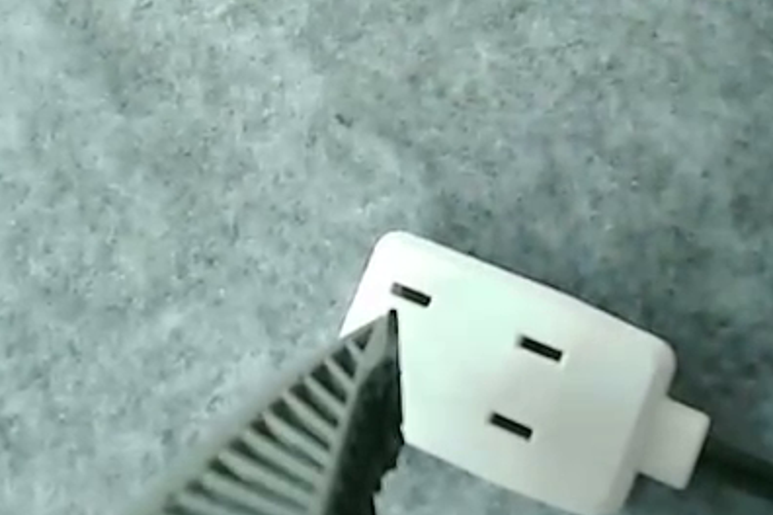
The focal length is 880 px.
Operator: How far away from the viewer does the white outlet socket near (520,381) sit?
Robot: Roughly 12.9 cm from the viewpoint.
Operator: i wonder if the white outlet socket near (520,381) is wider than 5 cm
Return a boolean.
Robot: false
